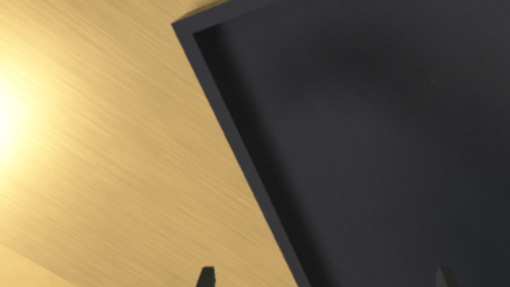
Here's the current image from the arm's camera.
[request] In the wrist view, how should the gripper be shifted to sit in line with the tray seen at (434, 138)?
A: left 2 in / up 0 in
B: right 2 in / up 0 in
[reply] B
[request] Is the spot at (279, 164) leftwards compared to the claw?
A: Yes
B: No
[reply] A
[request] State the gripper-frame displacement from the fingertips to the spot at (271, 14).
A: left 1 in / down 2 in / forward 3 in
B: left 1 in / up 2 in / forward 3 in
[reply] B
